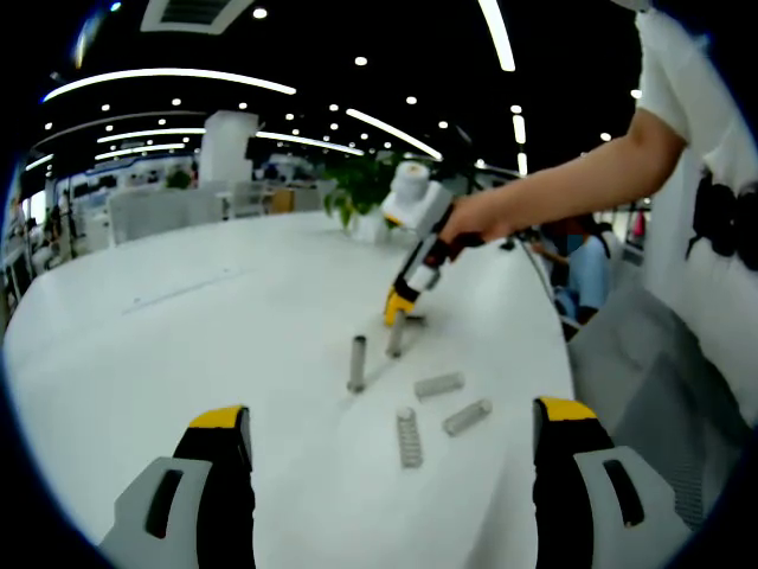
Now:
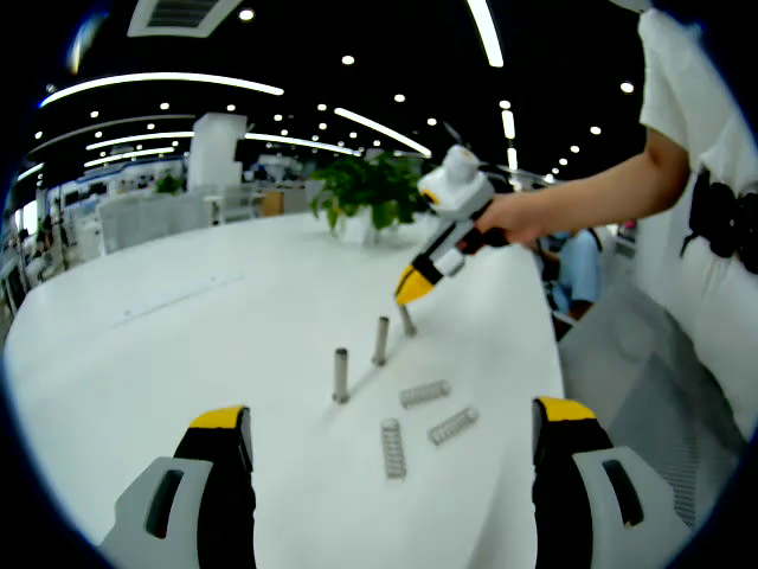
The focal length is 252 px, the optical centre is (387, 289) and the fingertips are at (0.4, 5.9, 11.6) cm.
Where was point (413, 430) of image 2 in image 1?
[428, 421]
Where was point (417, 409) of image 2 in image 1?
[431, 400]
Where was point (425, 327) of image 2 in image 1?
[438, 323]
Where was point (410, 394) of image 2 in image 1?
[425, 385]
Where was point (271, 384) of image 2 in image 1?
[283, 374]
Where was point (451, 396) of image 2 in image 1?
[465, 389]
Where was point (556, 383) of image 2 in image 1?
[565, 380]
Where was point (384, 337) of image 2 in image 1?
[400, 330]
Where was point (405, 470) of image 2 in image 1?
[421, 459]
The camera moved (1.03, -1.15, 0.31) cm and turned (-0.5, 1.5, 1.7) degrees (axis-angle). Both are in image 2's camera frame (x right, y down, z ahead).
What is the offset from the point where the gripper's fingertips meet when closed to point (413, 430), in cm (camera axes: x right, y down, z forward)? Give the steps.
In image 1: (428, 421)
Lens distortion: too large to triangulate
Depth ≈ 19.6 cm
Right of the camera ≈ 2.3 cm
Down from the camera ≈ 12.4 cm
From the fingertips = (right, down, depth) - fingertips = (2.3, 12.4, 19.6) - (0.4, 5.9, 11.6) = (1.9, 6.5, 8.0) cm
Would closing now pinch that exact spot? no
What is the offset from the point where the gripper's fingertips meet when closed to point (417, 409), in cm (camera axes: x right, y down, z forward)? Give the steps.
In image 1: (431, 400)
Lens distortion: too large to triangulate
Depth ≈ 22.1 cm
Right of the camera ≈ 2.9 cm
Down from the camera ≈ 11.5 cm
From the fingertips = (right, down, depth) - fingertips = (2.9, 11.5, 22.1) - (0.4, 5.9, 11.6) = (2.5, 5.6, 10.5) cm
Would closing now pinch that exact spot? no
